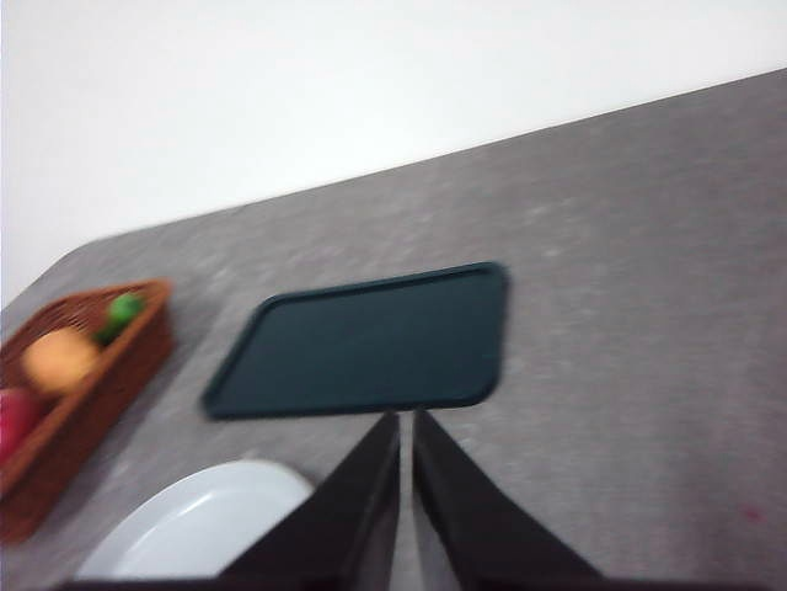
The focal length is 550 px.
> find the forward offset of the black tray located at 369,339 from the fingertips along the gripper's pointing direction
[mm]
about 327 millimetres
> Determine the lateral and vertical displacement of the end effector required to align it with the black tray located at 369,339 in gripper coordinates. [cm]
left: 2.9 centimetres and down: 13.7 centimetres
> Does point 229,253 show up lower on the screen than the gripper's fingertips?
no
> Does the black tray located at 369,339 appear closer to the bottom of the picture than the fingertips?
no
